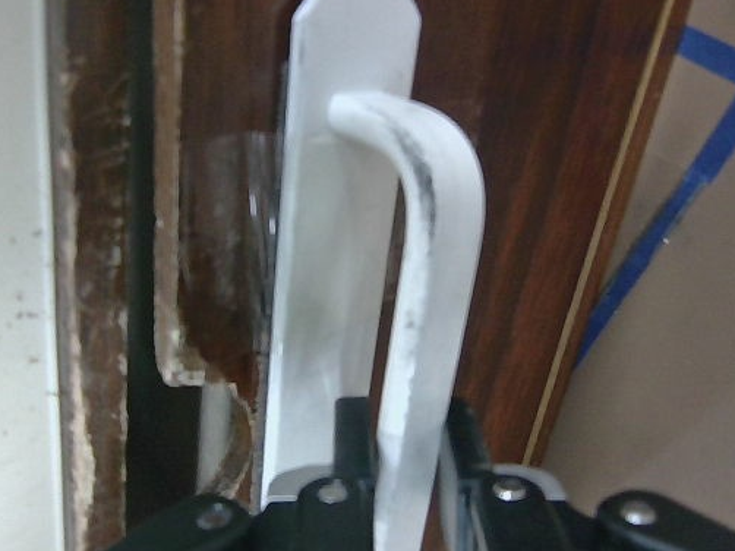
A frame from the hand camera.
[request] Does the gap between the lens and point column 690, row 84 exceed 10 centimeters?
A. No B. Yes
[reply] B. Yes
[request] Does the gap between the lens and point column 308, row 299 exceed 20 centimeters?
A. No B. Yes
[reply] A. No
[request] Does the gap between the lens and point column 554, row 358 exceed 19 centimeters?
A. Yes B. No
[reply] A. Yes
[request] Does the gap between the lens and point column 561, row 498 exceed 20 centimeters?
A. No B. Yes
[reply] A. No
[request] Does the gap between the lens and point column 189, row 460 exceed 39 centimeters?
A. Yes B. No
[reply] B. No
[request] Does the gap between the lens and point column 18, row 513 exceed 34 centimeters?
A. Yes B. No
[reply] B. No
